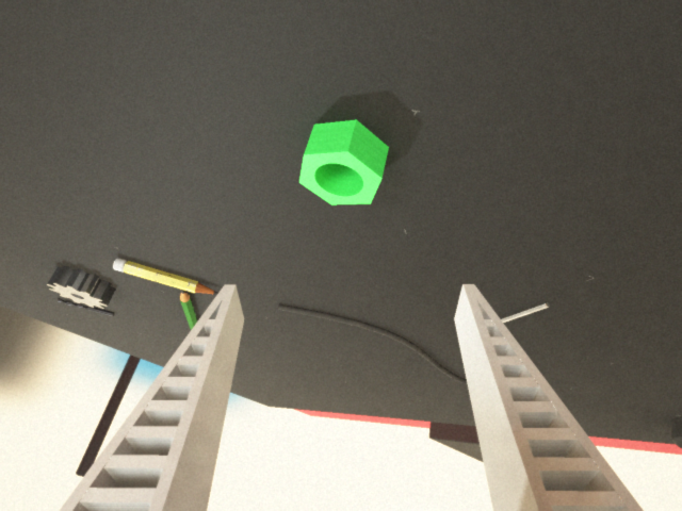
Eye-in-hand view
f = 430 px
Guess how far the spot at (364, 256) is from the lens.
Its depth is about 26.4 cm.
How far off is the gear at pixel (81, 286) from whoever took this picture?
40.7 cm, roughly.
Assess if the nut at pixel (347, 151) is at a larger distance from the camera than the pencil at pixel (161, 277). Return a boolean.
False
